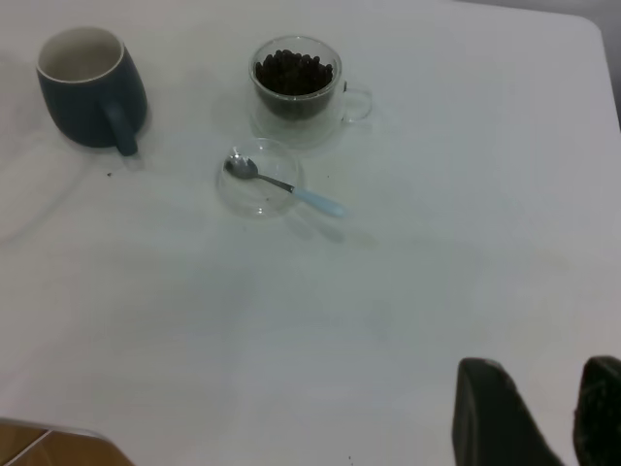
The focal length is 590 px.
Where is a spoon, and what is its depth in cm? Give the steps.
Position in the image: (238, 165)
Endpoints: (226, 160), (345, 214)
Apparent size = sqrt((345 - 226)**2 + (214 - 160)**2) = 131 px
Real size ~ 12.9 cm
Distance from the camera = focal length * real size / apparent size = 590 * 12.9 / 131 = 58.1 cm
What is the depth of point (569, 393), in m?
0.47
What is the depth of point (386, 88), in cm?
64.4
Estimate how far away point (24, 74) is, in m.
0.64
